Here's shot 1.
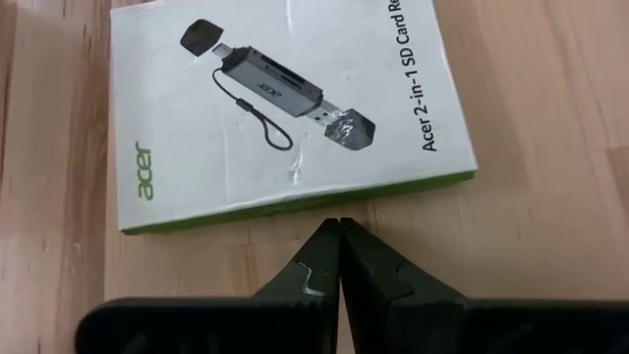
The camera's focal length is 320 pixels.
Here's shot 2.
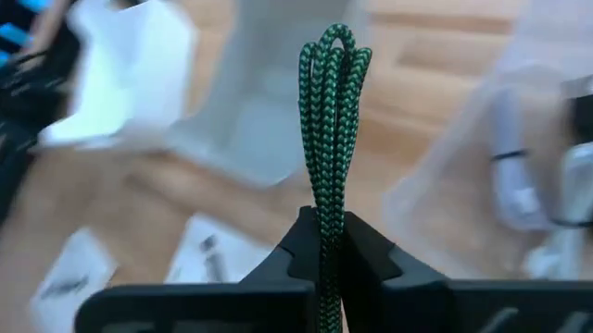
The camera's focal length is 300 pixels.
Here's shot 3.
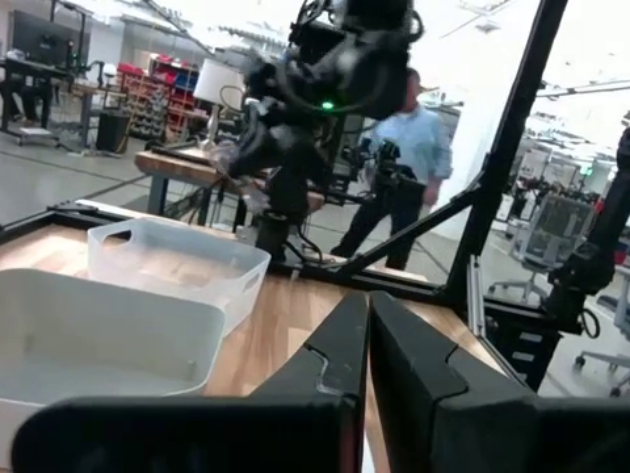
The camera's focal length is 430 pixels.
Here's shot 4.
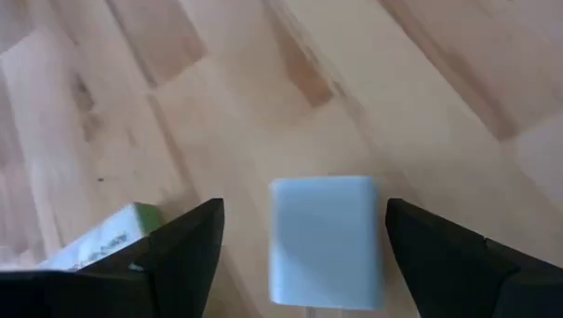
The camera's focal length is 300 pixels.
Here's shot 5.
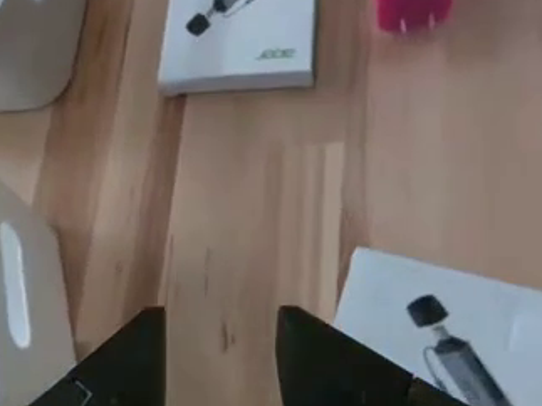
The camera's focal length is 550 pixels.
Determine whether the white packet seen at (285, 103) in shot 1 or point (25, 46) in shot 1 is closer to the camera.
That would be the white packet seen at (285, 103) in shot 1.
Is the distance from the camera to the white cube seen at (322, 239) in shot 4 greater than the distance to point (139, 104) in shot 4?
No.
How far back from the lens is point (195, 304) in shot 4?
Maybe 79 millimetres.
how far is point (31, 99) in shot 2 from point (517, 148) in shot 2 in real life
Looks like 641 millimetres.
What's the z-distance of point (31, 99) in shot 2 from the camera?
That's 469 millimetres.
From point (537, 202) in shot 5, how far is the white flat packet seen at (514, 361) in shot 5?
They're about 76 millimetres apart.
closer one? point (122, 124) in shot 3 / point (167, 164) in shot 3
Point (167, 164) in shot 3 is closest.
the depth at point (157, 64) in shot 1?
Around 110 millimetres.
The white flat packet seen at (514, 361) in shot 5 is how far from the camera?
Estimated at 231 millimetres.
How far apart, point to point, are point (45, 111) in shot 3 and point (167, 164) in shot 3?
My estimate is 3617 millimetres.
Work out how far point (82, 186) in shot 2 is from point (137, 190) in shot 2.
I get 119 millimetres.
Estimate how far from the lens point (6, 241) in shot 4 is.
It's roughly 174 millimetres from the lens.
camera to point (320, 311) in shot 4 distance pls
122 millimetres or so.
